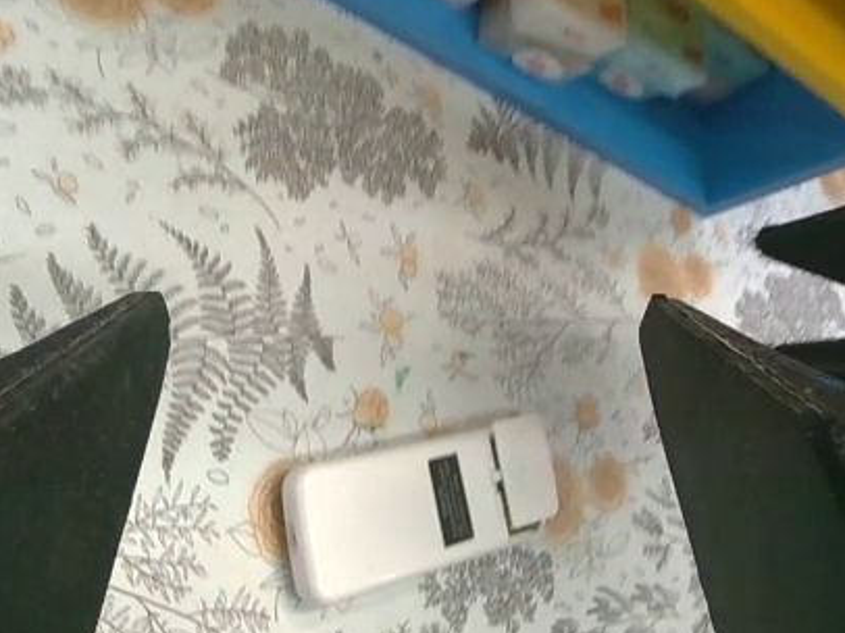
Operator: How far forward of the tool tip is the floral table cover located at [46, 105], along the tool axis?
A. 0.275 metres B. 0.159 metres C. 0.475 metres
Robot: B
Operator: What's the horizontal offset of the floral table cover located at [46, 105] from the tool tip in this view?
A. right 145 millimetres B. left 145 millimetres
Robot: B
